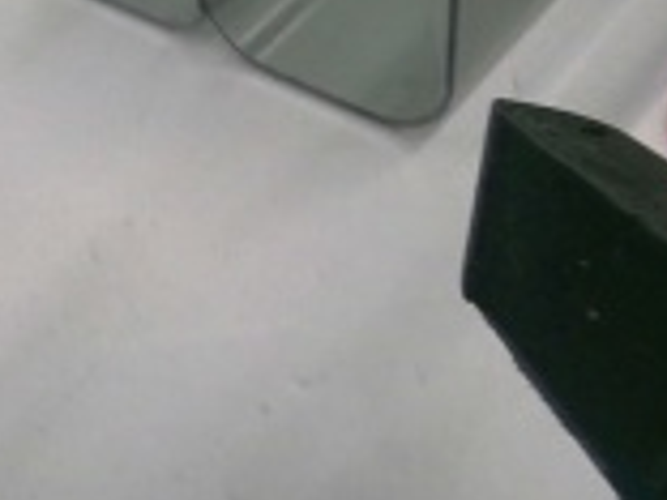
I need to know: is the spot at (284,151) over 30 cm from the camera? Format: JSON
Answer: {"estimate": false}
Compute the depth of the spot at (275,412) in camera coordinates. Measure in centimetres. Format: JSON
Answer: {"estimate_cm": 15.9}
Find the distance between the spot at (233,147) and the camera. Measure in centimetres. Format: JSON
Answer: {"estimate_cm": 19.5}
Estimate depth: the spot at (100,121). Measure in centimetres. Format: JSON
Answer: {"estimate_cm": 20.2}
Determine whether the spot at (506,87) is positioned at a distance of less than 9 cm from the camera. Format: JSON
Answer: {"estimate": false}
